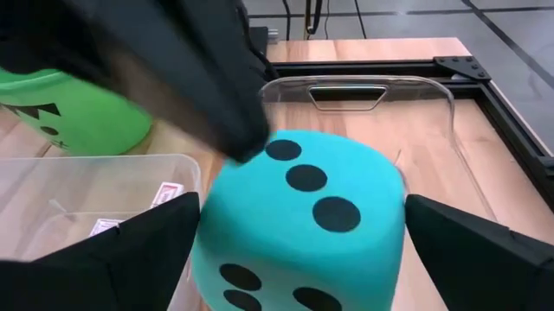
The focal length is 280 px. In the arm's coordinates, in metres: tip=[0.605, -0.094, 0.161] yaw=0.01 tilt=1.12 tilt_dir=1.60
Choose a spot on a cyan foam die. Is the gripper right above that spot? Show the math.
Cyan foam die: at (302, 215)
Where the gripper would land: (303, 203)
Offset right in the image ≈ -0.001 m
Offset up in the image ≈ -0.011 m
Image right, in the arm's axes = (cos(yaw), sin(yaw)) = (cos(0.01), sin(0.01)) = (1.000, 0.010)
Image up, in the arm's axes = (-sin(yaw), cos(yaw)) = (-0.010, 1.000)
Move = offset right × image right + offset up × image up = -0.001 × (1.000, 0.010) + (-0.011) × (-0.010, 1.000) = (-0.001, -0.011) m
Target = tip + move = (0.605, -0.094) + (-0.001, -0.011) = (0.604, -0.105) m
Length of the move = √((-0.001)² + (-0.011)²) = 0.011 m
Lined up (within 0.02 m)? 0.011 < 0.02, so yes
